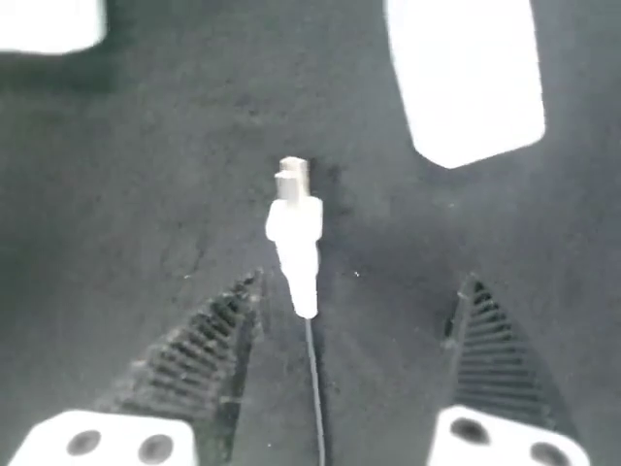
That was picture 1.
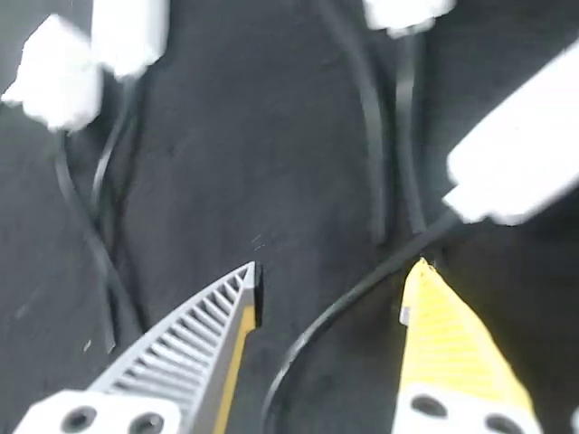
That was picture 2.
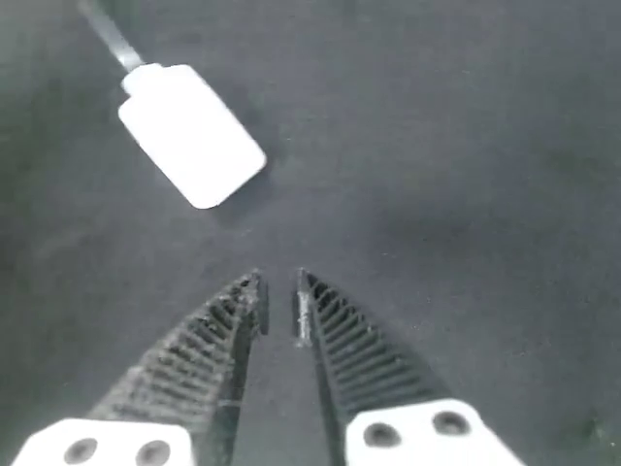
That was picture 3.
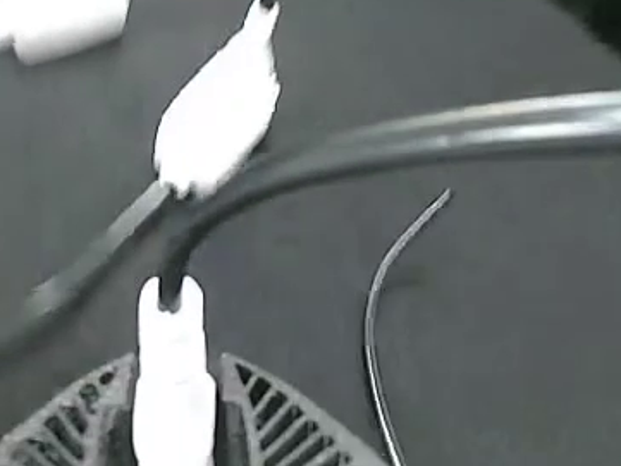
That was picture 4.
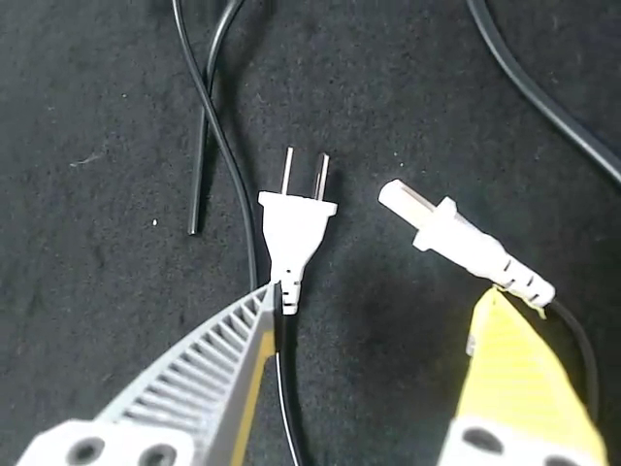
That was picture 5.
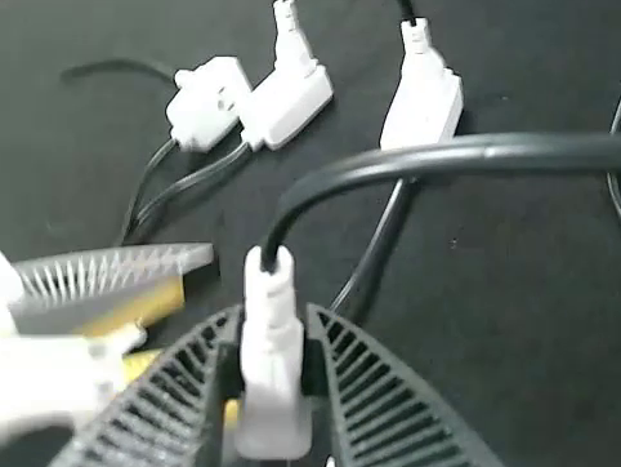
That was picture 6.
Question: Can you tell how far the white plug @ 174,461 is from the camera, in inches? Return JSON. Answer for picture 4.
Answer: {"estimate_in": 4.6}

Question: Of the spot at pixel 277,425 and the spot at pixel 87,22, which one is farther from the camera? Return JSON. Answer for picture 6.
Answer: {"estimate": "spot at pixel 87,22"}

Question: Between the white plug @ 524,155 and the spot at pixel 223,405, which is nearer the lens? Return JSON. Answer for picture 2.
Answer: {"estimate": "spot at pixel 223,405"}

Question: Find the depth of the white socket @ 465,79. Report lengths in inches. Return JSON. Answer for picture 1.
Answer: {"estimate_in": 4.6}

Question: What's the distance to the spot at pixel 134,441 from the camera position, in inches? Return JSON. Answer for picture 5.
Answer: {"estimate_in": 2.8}

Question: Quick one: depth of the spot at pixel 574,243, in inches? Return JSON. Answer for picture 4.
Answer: {"estimate_in": 13.9}

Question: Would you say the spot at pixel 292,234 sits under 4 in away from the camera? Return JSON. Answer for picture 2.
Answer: {"estimate": false}

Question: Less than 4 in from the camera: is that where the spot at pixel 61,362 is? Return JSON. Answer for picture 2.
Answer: {"estimate": false}

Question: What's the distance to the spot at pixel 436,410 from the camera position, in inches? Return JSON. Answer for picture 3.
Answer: {"estimate_in": 3.1}

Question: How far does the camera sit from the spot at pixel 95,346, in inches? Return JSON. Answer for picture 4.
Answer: {"estimate_in": 10.3}

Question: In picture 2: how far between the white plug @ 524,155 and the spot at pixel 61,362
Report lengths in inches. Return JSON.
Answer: {"estimate_in": 8.0}

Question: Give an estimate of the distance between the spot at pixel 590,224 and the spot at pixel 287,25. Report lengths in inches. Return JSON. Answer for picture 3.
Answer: {"estimate_in": 6.4}

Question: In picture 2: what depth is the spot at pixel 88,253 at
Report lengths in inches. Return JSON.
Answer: {"estimate_in": 7.8}

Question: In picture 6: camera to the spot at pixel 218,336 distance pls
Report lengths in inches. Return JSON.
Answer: {"estimate_in": 4.7}

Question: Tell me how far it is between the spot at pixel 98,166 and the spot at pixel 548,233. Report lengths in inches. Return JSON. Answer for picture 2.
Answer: {"estimate_in": 7.6}

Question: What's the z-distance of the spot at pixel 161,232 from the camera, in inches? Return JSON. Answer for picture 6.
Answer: {"estimate_in": 12.6}

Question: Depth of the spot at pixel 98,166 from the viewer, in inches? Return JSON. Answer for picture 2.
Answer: {"estimate_in": 8.1}

